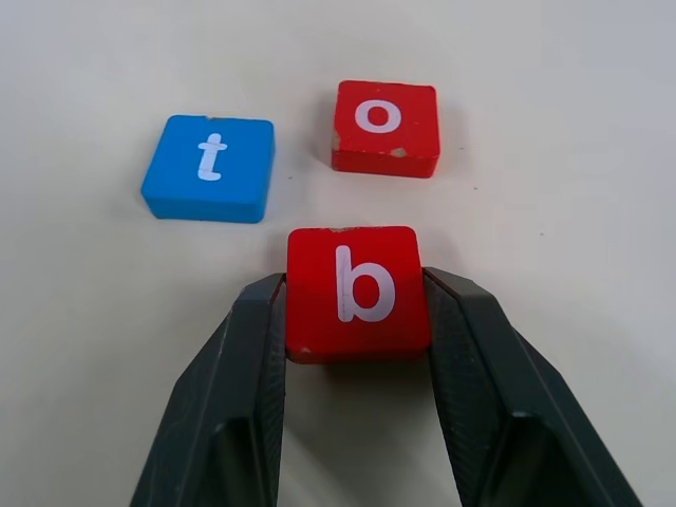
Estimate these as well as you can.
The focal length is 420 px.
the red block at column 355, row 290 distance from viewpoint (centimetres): 9.3
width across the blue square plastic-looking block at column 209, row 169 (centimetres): 3.1
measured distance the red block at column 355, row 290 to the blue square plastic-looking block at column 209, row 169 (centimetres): 5.1
